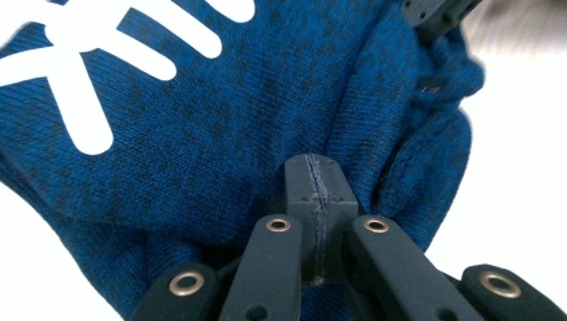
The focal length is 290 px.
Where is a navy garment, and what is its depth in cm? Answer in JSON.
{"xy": [324, 83], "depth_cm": 14.7}
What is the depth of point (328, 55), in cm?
14.9
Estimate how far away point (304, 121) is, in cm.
14.1
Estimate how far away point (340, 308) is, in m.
0.095
